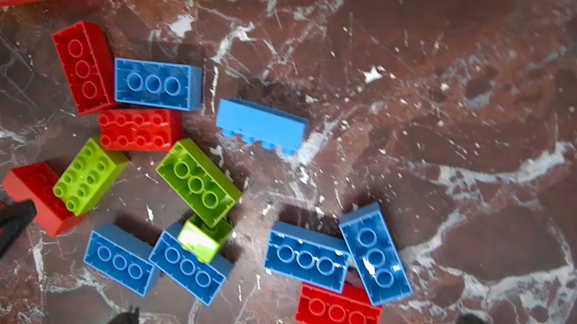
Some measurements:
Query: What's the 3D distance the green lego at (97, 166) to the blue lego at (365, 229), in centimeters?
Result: 22.6
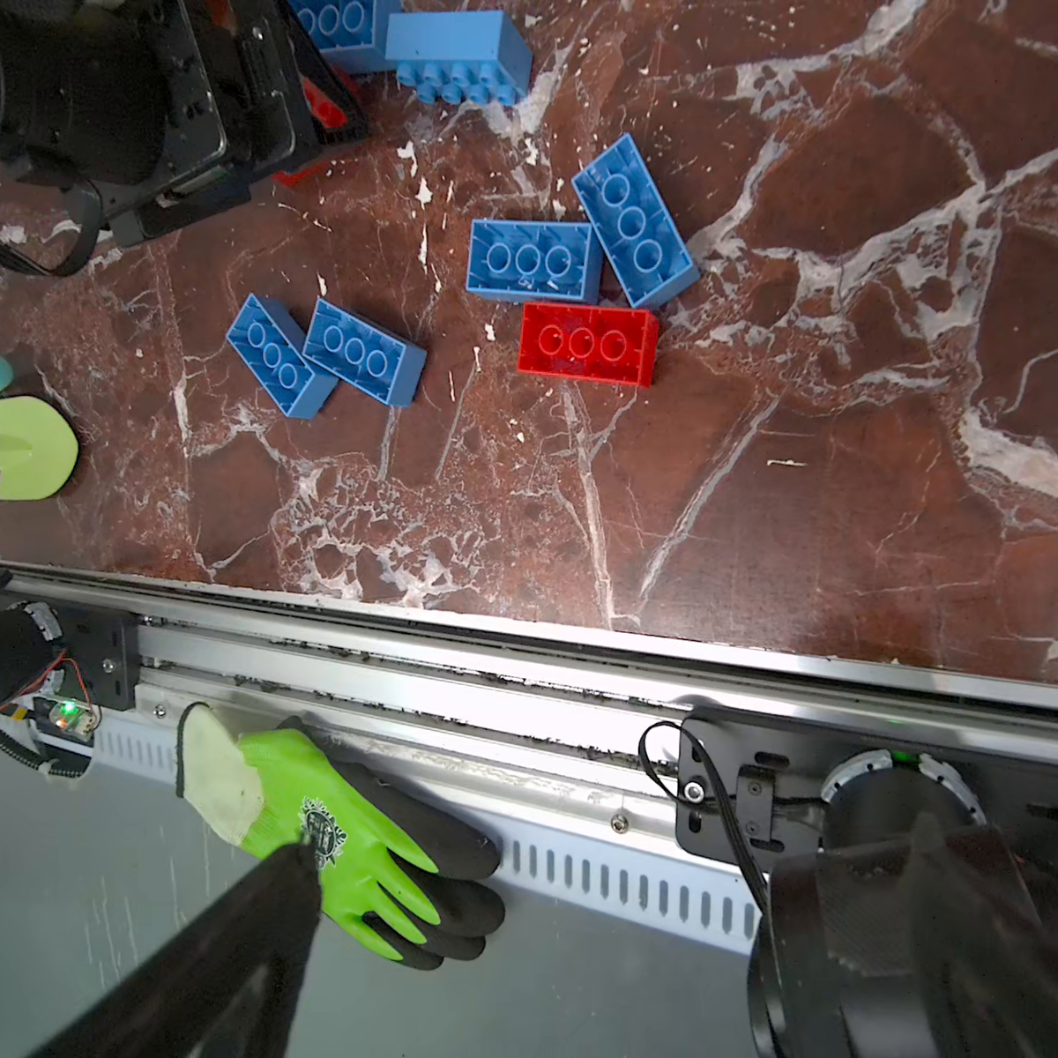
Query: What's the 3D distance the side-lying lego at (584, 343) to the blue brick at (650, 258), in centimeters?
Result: 4.7
